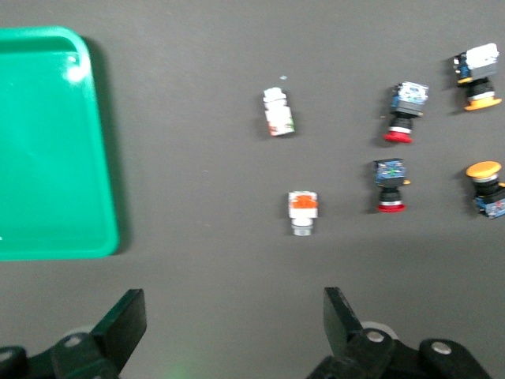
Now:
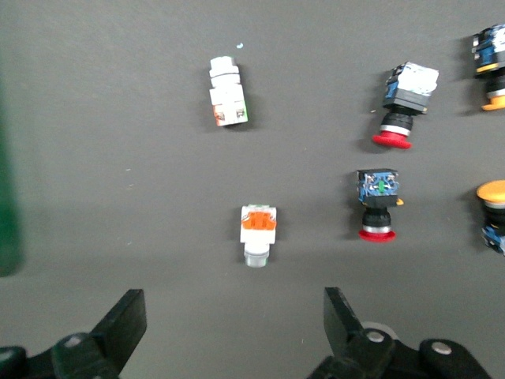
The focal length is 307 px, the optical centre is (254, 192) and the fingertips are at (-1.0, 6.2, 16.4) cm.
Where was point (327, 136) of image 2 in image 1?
[350, 138]
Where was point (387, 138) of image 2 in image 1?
[394, 136]
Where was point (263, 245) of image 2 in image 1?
[307, 219]
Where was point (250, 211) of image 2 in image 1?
[296, 195]
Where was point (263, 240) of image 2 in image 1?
[307, 216]
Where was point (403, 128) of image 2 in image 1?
[405, 128]
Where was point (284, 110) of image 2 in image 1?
[318, 120]
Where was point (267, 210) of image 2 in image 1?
[309, 194]
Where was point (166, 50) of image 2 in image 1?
[231, 84]
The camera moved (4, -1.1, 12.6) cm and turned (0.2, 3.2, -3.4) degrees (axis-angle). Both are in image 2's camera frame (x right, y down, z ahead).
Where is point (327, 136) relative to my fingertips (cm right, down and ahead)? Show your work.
In image 1: (350, 138)
Lens distortion: small
With the camera's turn undone = (350, 138) rotated by (-0.2, -3.2, 3.4) degrees = (334, 145)
Parallax in y = 145 - 136 = 9 px, too small to triangulate
Estimated depth ≈ 32.6 cm
Right of the camera = (x - centre x) * depth / focal length = (327 - 254) * 32.6 / 307 = 7.8 cm
Down from the camera = (y - centre y) * depth / focal length = (136 - 192) * 32.6 / 307 = -5.9 cm
Offset = (right, down, depth) - fingertips = (7.8, -5.9, 32.6) - (-1.0, 6.2, 16.4) = (8.8, -12.1, 16.2) cm
Between the fingers? no
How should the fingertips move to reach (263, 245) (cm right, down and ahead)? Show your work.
In image 1: (307, 219)
Lens distortion: small
With the camera's turn undone = (307, 219) rotated by (-0.2, -3.2, 3.4) degrees = (288, 222)
Parallax in x = 288 - 263 = 25 px
Pixels from centre = 288 - 254 = 34 px
Depth = (focal length * move right - pixels from centre * move ahead) / parallax = (307 * 4 - 34 * 12.6) / 25 = (1228 - 428.4) / 25 = 799.6 / 25 = 32.0 cm
Right of the camera = (x - centre x) * depth / focal length = (263 - 254) * 32.0 / 307 = 0.9 cm
Down from the camera = (y - centre y) * depth / focal length = (245 - 192) * 32.0 / 307 = 5.5 cm
Offset = (right, down, depth) - fingertips = (0.9, 5.5, 32.0) - (-1.0, 6.2, 16.4) = (1.9, -0.7, 15.6) cm
Between the fingers? no
